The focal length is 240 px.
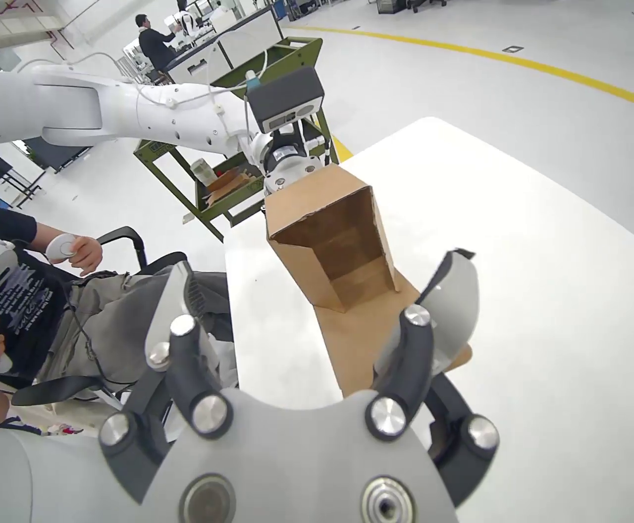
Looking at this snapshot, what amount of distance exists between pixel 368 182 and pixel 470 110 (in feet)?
4.810

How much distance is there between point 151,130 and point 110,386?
653 millimetres

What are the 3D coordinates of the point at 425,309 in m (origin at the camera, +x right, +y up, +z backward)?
(0.039, -0.020, -0.080)

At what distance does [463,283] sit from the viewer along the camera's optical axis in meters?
0.083

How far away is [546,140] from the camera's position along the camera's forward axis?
3.612 feet

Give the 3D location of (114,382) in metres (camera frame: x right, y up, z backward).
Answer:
(-0.510, -0.339, -0.569)

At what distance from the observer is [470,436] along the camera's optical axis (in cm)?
6.2

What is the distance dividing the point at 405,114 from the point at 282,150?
1.691 meters

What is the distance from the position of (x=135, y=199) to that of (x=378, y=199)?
2.868 m

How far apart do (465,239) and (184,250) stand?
1.754 m

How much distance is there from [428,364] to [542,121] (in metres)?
1.827

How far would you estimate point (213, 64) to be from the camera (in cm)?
119.0

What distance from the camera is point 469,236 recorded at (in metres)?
0.361

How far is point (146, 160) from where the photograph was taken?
752 millimetres

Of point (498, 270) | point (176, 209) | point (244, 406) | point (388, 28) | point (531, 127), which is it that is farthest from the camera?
point (388, 28)

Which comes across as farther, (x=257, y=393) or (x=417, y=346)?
(x=257, y=393)

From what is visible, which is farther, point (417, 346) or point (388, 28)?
point (388, 28)

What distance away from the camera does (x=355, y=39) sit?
2.698 metres

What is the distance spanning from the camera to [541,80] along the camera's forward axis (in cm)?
132.8

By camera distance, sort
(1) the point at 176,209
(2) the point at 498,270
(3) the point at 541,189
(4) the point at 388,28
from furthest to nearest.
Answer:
(4) the point at 388,28 → (1) the point at 176,209 → (3) the point at 541,189 → (2) the point at 498,270

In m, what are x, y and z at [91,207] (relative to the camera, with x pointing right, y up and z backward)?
(-2.754, 0.551, -2.779)

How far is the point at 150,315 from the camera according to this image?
544 millimetres

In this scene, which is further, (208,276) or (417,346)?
(208,276)
